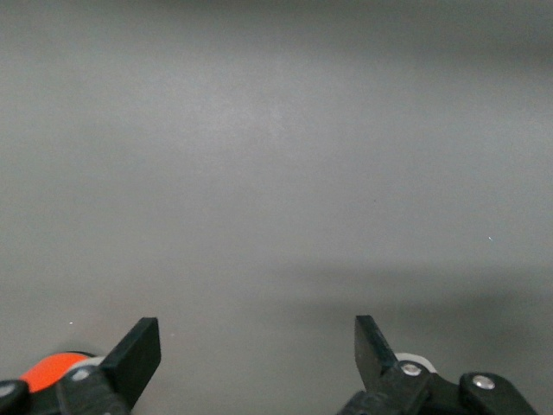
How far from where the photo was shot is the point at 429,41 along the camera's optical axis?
502 mm

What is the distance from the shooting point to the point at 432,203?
52.4 centimetres

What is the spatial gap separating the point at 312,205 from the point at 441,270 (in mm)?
230

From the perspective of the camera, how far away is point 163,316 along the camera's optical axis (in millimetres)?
568

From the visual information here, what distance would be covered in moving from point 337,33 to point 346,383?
56.2 cm

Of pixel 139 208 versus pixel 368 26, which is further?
pixel 139 208

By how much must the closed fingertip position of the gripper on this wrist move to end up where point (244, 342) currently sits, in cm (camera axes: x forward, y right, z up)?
(39.8, -4.9, -15.9)

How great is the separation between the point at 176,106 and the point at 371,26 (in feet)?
1.070

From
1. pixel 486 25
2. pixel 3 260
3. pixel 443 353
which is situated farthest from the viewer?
pixel 3 260

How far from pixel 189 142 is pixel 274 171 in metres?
0.145

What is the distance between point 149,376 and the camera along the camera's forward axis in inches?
5.44

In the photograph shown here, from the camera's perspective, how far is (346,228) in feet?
1.756

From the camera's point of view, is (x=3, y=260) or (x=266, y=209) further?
(x=3, y=260)

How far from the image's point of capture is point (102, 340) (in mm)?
579

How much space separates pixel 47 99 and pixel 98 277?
1.010ft

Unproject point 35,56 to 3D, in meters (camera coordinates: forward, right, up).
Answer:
(0.543, -0.398, 0.253)

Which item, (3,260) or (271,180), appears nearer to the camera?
(271,180)

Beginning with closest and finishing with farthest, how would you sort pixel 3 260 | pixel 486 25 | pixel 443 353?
pixel 486 25, pixel 443 353, pixel 3 260

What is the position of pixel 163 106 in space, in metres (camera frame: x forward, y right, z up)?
(0.537, -0.186, 0.168)

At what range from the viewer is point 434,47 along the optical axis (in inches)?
19.79

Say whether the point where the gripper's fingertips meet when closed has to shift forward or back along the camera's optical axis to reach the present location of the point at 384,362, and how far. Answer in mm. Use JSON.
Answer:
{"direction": "back", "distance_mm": 50}

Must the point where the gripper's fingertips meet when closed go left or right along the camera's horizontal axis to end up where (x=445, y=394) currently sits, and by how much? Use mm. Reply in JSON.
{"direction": "right", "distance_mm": 61}

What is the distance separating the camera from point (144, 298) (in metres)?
0.567

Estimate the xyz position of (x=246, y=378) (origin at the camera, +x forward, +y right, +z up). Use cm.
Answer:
(56.7, -5.5, -28.4)

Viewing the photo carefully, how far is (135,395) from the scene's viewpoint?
12.4cm

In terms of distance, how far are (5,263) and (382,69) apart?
0.708 m

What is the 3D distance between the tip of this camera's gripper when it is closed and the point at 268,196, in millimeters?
384
